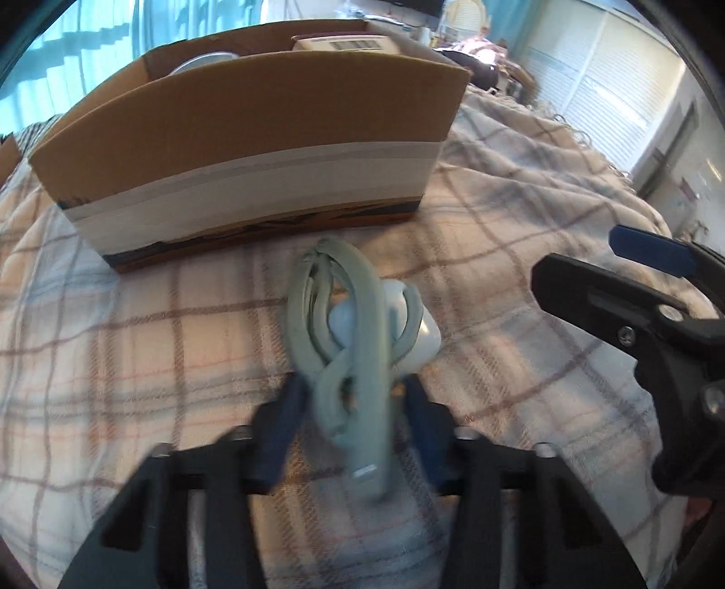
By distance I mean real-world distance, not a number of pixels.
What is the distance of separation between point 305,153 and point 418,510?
15.4cm

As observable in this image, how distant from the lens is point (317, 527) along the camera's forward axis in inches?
3.33

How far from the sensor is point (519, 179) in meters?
0.18

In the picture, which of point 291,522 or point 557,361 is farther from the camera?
point 557,361

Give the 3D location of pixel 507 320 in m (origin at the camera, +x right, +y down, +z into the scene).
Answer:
(0.088, 0.005, 0.139)

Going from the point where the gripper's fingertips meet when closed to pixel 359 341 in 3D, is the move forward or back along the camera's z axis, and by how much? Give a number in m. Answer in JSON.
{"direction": "back", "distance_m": 0.021}

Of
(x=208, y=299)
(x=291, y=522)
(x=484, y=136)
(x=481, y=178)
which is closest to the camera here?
(x=291, y=522)

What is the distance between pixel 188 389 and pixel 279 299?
67 millimetres

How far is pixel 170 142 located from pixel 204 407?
0.381 ft

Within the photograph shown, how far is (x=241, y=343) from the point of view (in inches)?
5.16

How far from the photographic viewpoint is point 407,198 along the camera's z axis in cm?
15.6

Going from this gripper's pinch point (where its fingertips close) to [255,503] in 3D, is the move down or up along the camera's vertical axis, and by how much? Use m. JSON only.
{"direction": "down", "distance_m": 0.045}

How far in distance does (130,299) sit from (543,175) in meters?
0.32

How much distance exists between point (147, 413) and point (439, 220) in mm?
206

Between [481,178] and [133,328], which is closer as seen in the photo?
[133,328]

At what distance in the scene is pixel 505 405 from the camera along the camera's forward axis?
111 mm

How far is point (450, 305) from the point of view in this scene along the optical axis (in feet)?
0.48

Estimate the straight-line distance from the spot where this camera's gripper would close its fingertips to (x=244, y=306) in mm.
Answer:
69

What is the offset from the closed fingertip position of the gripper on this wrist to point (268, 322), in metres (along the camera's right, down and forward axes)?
(-0.042, -0.028, 0.009)

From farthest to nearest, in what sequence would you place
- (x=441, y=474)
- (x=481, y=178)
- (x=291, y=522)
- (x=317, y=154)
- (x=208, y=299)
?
1. (x=481, y=178)
2. (x=208, y=299)
3. (x=317, y=154)
4. (x=291, y=522)
5. (x=441, y=474)

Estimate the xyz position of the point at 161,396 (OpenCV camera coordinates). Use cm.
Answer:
(-9.4, 4.2, 11.0)

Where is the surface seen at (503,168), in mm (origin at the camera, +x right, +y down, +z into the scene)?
(133, -124, 194)

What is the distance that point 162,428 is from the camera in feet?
0.33

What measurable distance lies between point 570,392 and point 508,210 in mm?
137

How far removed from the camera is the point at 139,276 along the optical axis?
0.13m

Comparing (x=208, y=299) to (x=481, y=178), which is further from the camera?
(x=481, y=178)

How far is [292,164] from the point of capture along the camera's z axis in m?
0.11
